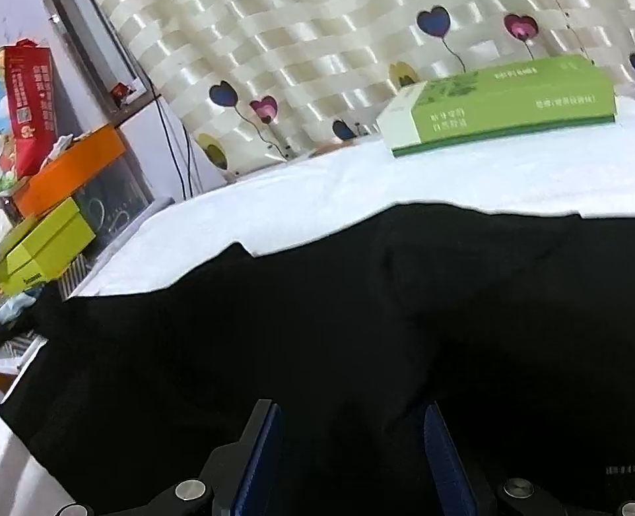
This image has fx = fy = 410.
**Question:** Measure how much further back pixel (319, 32) is relative to pixel (370, 393). In cm, please. Just the number.
**Answer:** 35

**Question:** Give me the depth of pixel (24, 330). In cm, please. Just the number.
**Answer:** 33

**Question:** Pixel (531, 71) or pixel (260, 76): which one is farther away from the camera?
**Answer:** pixel (260, 76)

**Question:** Between pixel (531, 71) and pixel (370, 393), how far is it in cm? Just the number.
**Answer:** 38

**Question:** What's the range from the camera to pixel (147, 441) in cm? Just the number.
**Answer:** 21

**Question:** How much distance lies between pixel (260, 76) and pixel (175, 446), point to point in cm? Just the number.
**Answer:** 54

**Question:** How far does pixel (319, 32) sit from pixel (147, 441) in cm? Just the number.
**Answer:** 54

